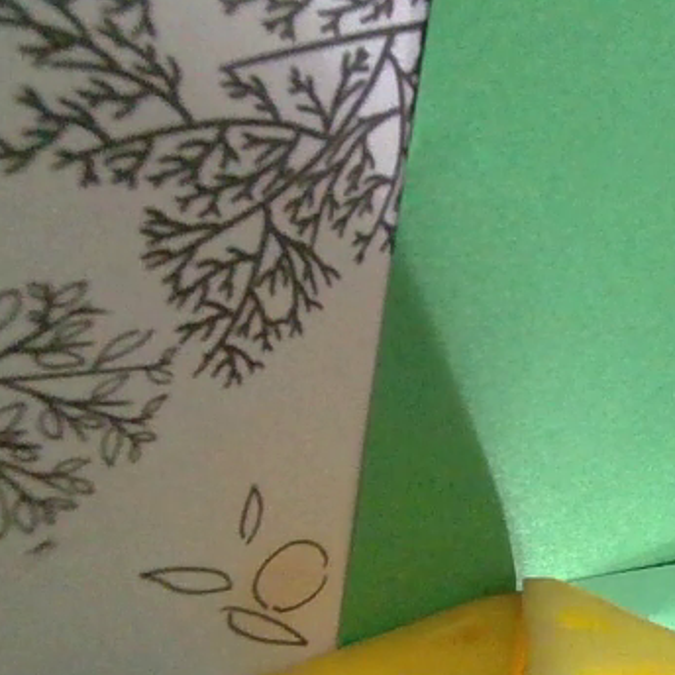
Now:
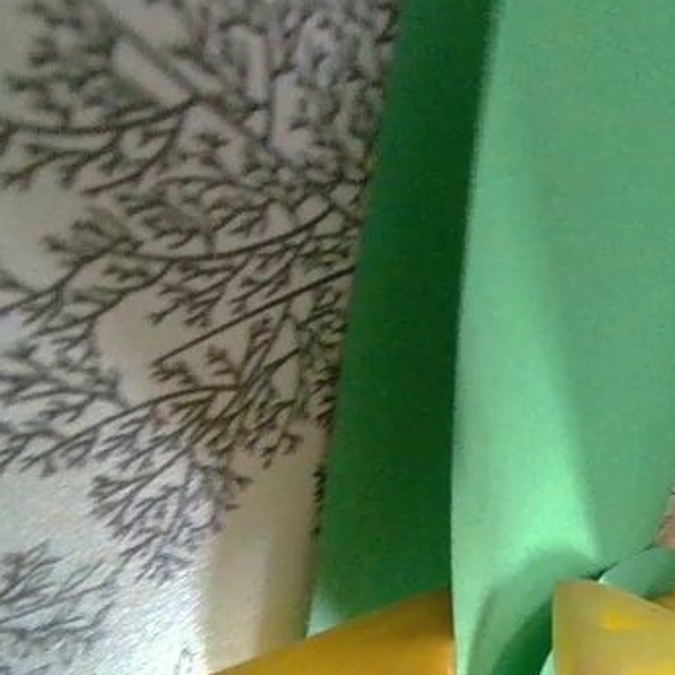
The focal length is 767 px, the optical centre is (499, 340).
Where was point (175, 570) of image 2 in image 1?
[245, 371]
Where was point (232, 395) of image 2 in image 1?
[319, 146]
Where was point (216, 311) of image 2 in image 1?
[303, 20]
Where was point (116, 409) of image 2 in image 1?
[176, 118]
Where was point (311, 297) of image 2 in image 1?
[417, 40]
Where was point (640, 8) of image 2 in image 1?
out of view
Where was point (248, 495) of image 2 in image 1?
[335, 294]
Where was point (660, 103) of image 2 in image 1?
out of view
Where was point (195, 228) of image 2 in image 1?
out of view
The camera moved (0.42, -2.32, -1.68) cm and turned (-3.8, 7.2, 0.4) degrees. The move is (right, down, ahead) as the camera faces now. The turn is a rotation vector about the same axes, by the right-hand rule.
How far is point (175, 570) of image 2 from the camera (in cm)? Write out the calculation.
Same point in image 1: (245, 371)
Lens distortion: small
With the camera's turn undone = (245, 371) rotated by (3.8, -7.2, -0.4) degrees = (133, 323)
Parallax in y = 323 - 570 = -247 px
Pixels from centre = 323 - 340 = -17 px
Depth = (focal length · move down - pixels from centre · move ahead) / parallax = (767 · (-2.32) - (-17) · (-1.68)) / (-247) = (-1779.44 - 28.56) / (-247) = -1808 / (-247) = 7.3 cm
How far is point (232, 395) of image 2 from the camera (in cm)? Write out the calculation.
Same point in image 1: (319, 146)
Lens distortion: small
With the camera's turn undone = (319, 146) rotated by (3.8, -7.2, -0.4) degrees = (207, 84)
Parallax in y = 84 - 395 = -311 px
Pixels from centre = 84 - 340 = -256 px
Depth = (focal length · move down - pixels from centre · move ahead) / parallax = (767 · (-2.32) - (-256) · (-1.68)) / (-311) = (-1779.44 - 430.08) / (-311) = -2209.52 / (-311) = 7.1 cm
